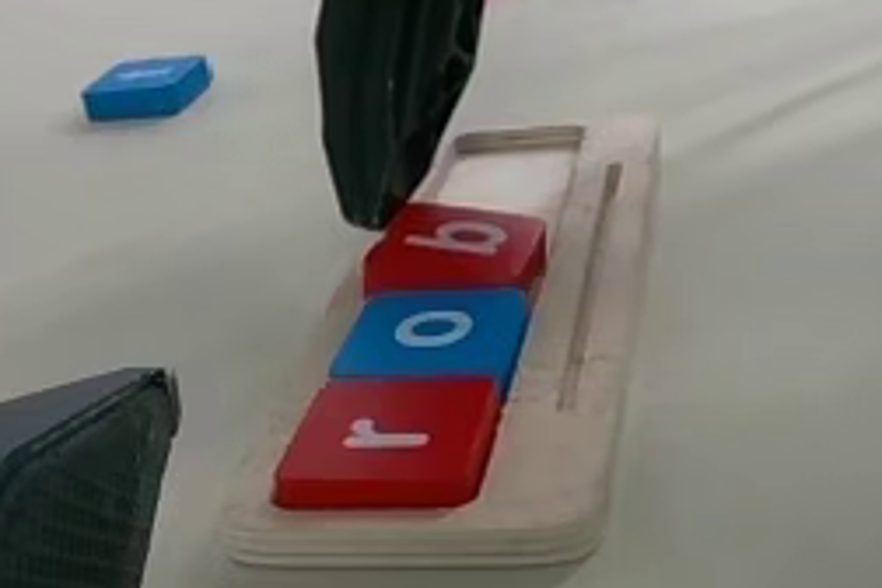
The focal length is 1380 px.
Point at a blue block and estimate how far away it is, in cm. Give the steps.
Pixel: (148, 89)
Edges: (81, 96), (210, 83)
Span in the image = √((210 - 81)² + (96 - 83)²) = 130 px
Real span ≈ 4.0 cm
Depth = focal length × real span / span in the image = 1380 × 4.0 / 130 = 42.5 cm
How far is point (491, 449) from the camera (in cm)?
22.2
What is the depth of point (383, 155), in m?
0.28
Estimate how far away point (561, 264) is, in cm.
27.1
